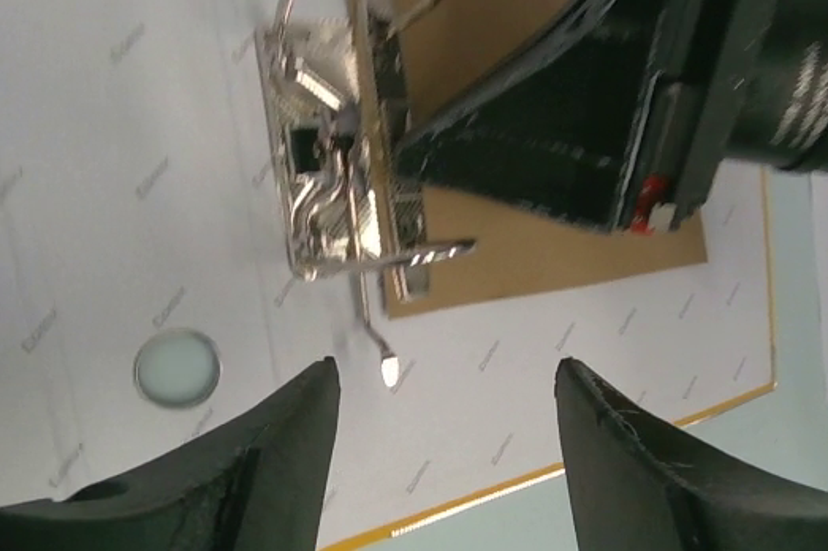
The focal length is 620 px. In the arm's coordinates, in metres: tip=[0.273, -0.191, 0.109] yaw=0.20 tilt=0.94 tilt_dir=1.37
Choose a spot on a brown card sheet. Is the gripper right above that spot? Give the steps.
Brown card sheet: pixel (529, 254)
Where the gripper would land: (328, 341)
Offset right in the picture ≈ 0.090 m
Offset up in the picture ≈ 0.034 m
Picture right, in the arm's axes = (cos(yaw), sin(yaw)) = (cos(0.20), sin(0.20)) = (0.980, 0.199)
Picture up, in the arm's axes = (-sin(yaw), cos(yaw)) = (-0.199, 0.980)
Move = offset right × picture right + offset up × picture up = 0.090 × (0.980, 0.199) + 0.034 × (-0.199, 0.980) = (0.081, 0.051) m
Goal = tip + move = (0.273, -0.191) + (0.081, 0.051) = (0.354, -0.140) m
Length of the move = √(0.081² + 0.051²) = 0.096 m
Lined up (within 0.02 m)? 0.096 ≥ 0.02, so no
